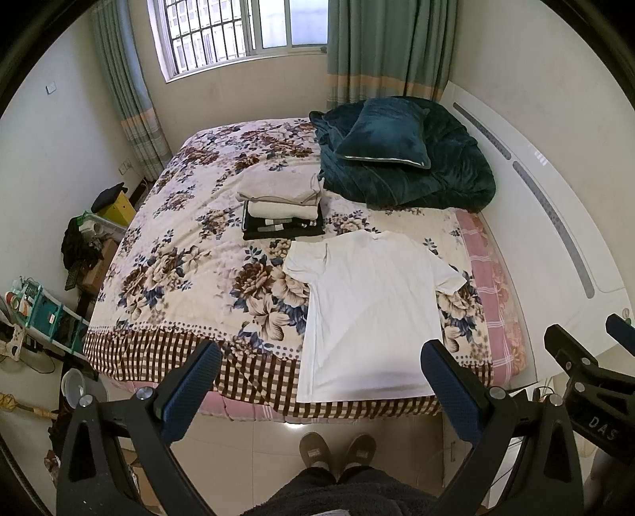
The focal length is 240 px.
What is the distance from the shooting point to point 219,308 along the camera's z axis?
732mm

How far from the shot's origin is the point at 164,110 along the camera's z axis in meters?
1.470

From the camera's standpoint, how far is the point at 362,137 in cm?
90.3

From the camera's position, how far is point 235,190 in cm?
105.3

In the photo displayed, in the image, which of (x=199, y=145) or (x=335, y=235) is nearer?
(x=335, y=235)

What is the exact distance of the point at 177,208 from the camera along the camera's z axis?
1015 millimetres

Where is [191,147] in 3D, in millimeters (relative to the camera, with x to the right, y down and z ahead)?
(-875, -856, 1370)

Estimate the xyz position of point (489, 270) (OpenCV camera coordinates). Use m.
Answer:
(0.707, 0.005, 0.810)

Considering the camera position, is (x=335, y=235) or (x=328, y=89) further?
(x=328, y=89)

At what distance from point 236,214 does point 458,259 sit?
923 mm

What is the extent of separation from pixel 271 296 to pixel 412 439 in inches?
36.92

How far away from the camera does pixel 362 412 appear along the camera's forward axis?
58.1 centimetres

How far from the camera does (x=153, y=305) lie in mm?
729

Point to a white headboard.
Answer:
[556, 246]

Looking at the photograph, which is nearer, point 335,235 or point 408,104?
point 335,235

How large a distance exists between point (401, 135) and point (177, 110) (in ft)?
6.147

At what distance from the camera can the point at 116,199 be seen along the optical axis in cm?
130.8

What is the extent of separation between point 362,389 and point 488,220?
0.973 metres

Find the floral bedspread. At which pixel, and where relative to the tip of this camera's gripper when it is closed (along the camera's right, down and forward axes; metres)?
(187, 262), offset (-0.496, -0.062, 0.701)

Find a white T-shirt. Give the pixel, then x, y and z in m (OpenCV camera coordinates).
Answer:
[369,314], at (0.159, 0.135, 0.717)

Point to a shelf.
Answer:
(44, 310)
